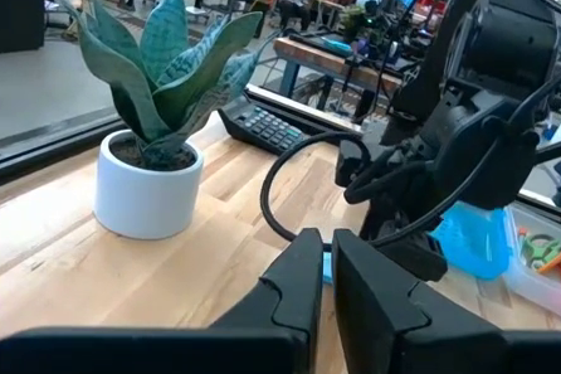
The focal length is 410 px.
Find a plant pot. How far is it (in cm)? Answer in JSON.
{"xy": [146, 198], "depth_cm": 37.4}
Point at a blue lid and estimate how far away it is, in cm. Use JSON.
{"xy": [471, 233], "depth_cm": 59.1}
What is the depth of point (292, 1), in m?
4.283
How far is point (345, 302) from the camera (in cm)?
8.9
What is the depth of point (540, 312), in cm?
48.1
